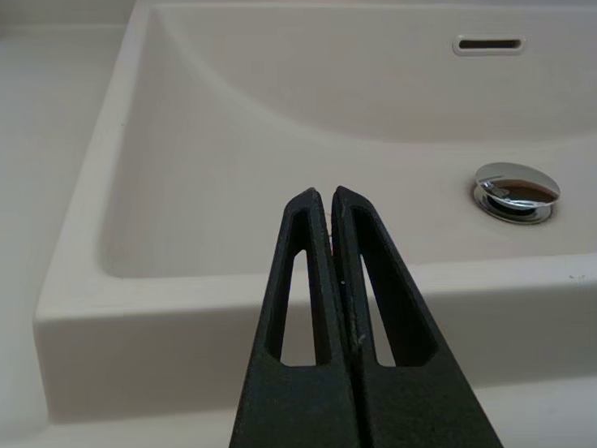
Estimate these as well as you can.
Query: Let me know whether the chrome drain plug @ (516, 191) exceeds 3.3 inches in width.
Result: No.
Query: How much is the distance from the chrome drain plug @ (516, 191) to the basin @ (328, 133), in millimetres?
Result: 163 millimetres.
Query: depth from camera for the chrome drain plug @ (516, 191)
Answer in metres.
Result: 0.416 metres.
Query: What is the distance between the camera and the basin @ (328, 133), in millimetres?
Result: 469 millimetres.
